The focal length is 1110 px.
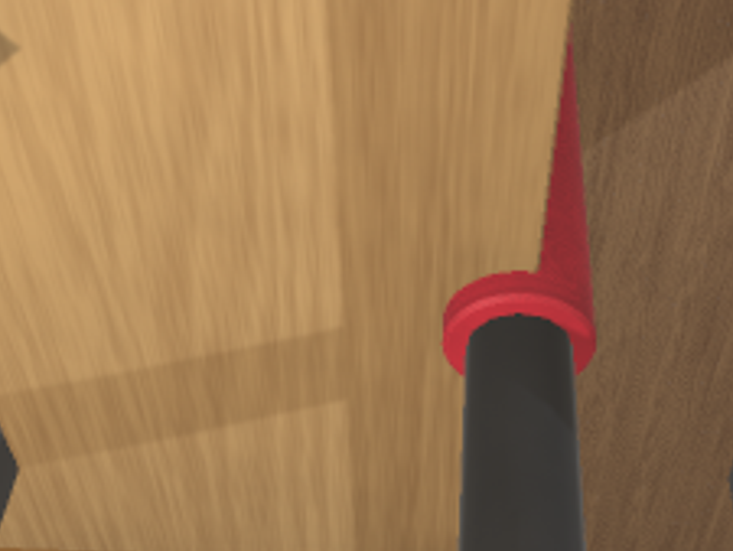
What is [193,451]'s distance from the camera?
78.8 centimetres

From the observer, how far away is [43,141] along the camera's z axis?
587 millimetres

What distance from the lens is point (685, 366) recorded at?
1.863 m

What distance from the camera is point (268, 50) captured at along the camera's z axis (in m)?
0.530

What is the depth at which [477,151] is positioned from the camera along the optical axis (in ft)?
1.854

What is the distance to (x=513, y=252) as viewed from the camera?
617 millimetres

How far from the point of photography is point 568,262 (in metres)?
0.643
